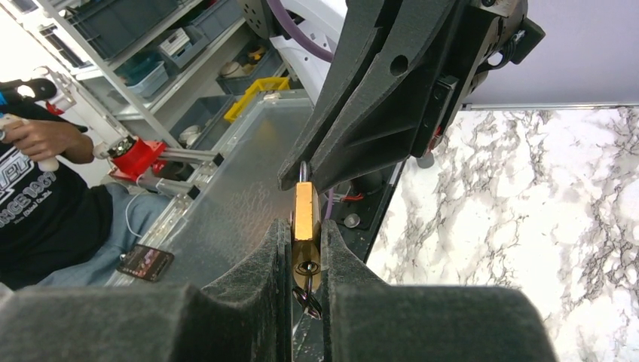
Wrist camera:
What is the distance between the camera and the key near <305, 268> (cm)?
That's 12.2 cm.
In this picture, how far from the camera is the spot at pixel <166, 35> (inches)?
Somewhere near 80.3 in.
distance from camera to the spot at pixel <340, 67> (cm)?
Maybe 16.2 cm.
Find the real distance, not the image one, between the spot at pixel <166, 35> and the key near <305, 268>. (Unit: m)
Close to 2.354 m.
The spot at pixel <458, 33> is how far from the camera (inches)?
About 6.2 in from the camera.
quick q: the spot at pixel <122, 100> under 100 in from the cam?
Yes
